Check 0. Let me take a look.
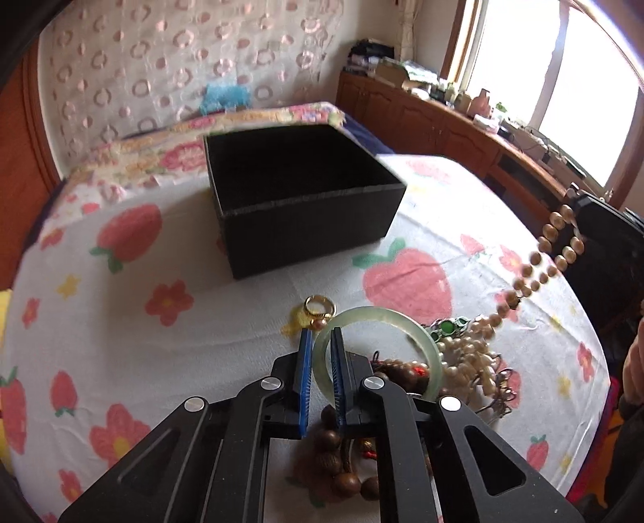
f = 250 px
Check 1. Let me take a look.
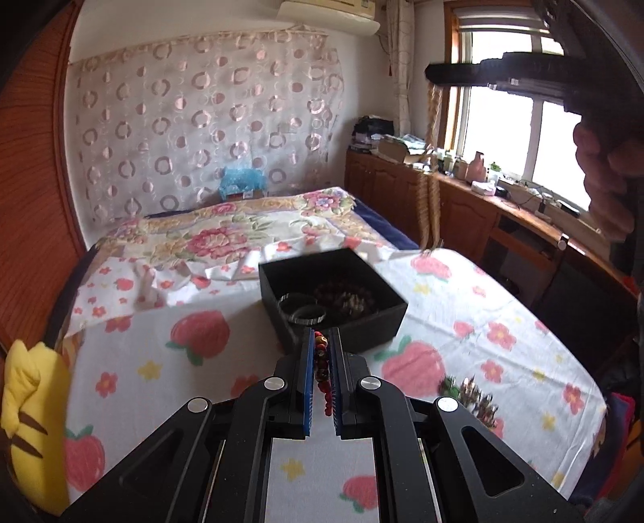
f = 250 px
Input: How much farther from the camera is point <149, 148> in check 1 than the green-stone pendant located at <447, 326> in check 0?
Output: 119.6 cm.
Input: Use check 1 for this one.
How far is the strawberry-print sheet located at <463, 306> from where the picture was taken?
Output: Roughly 33.2 cm.
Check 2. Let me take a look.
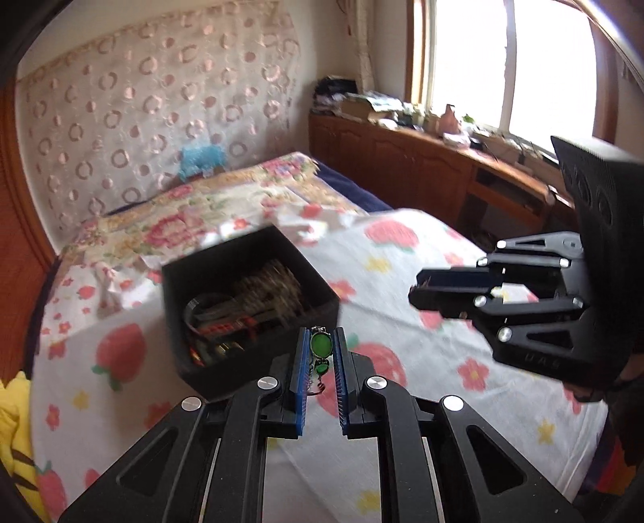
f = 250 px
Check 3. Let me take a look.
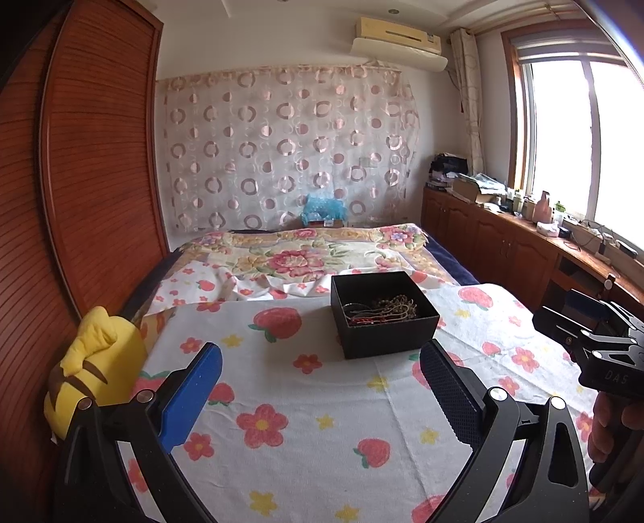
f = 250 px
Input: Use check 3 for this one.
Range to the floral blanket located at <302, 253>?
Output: Roughly 126.9 cm.
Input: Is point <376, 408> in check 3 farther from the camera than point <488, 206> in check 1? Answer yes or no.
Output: No.
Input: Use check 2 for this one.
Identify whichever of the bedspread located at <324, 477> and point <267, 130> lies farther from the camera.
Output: Point <267, 130>.
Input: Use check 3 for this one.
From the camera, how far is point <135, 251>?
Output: Roughly 87.6 cm.
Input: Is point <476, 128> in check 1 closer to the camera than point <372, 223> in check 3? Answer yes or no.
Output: Yes.
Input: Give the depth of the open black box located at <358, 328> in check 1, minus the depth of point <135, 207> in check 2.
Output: -75.7 cm.
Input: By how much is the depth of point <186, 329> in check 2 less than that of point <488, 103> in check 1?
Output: 102.5 cm.
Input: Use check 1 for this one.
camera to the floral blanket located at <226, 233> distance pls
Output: Roughly 106.2 cm.
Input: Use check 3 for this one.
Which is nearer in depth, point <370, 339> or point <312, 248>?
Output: Point <370, 339>.
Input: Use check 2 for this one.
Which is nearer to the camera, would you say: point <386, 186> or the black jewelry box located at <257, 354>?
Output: The black jewelry box located at <257, 354>.
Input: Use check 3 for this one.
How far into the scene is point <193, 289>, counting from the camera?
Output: Roughly 87.0 cm.
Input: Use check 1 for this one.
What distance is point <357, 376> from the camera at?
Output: Roughly 8.7 cm.
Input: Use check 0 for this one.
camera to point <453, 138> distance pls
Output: Roughly 108.7 cm.
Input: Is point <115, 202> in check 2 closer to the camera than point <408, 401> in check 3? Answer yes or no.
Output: No.
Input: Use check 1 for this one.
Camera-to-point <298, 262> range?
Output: Roughly 30.8 cm.
